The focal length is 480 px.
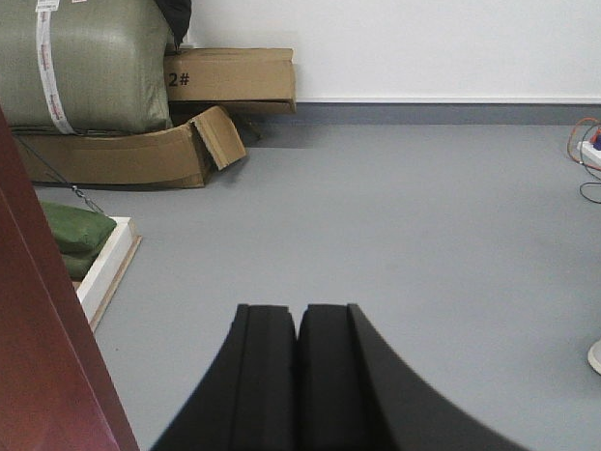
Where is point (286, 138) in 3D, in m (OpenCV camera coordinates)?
(-0.063, -0.391, 2.143)

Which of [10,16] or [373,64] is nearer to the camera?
[10,16]

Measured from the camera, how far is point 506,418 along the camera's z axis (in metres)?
1.085

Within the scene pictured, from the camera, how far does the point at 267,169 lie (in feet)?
6.373

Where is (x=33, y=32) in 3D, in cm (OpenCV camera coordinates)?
(-87.1, -63.2, 155.7)

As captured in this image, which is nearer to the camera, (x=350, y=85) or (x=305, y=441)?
(x=305, y=441)

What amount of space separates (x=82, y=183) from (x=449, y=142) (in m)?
1.509

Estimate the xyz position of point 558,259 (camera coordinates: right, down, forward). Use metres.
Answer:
(0.790, 0.103, 1.491)

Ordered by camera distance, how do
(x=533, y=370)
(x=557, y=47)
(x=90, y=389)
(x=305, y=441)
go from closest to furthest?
(x=305, y=441), (x=90, y=389), (x=533, y=370), (x=557, y=47)

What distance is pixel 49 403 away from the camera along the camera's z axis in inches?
21.51

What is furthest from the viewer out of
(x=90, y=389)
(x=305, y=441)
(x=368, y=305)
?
(x=368, y=305)

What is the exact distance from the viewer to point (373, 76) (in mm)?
2103

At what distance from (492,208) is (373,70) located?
2.653ft

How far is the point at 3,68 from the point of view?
1.566 m

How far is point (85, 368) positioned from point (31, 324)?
0.121 metres

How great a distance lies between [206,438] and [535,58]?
2.292 metres

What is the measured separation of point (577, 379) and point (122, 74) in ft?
5.152

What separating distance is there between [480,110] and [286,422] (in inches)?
90.27

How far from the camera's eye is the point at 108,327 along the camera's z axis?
4.278 feet

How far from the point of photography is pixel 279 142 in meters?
2.113

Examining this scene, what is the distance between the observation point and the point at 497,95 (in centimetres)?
212.3

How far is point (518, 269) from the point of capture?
145.9 centimetres

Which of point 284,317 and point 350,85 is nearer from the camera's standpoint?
point 284,317
